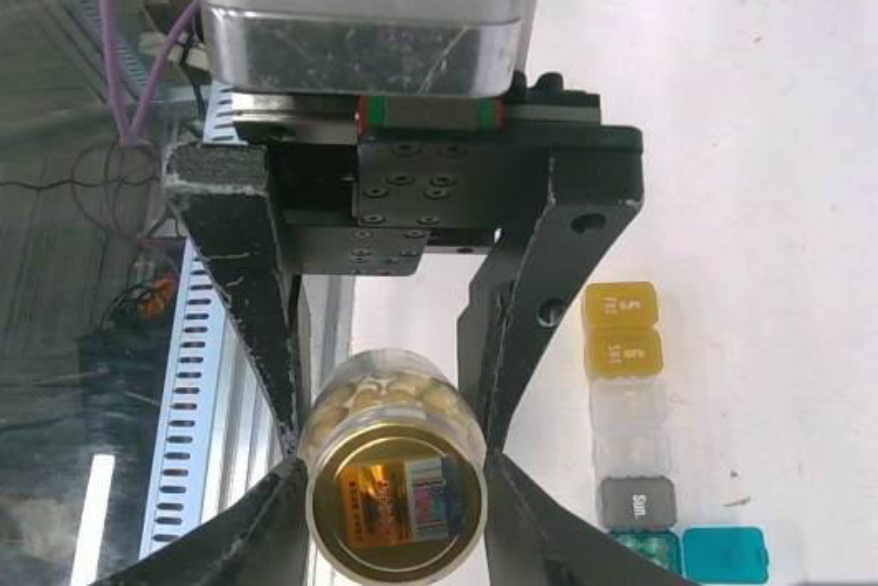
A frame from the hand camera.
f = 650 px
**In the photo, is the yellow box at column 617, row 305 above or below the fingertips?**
above

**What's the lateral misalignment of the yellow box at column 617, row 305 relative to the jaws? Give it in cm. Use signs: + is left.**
-12.7

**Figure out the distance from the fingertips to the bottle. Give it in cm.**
1.0

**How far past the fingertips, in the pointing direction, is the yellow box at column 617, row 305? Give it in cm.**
20.0

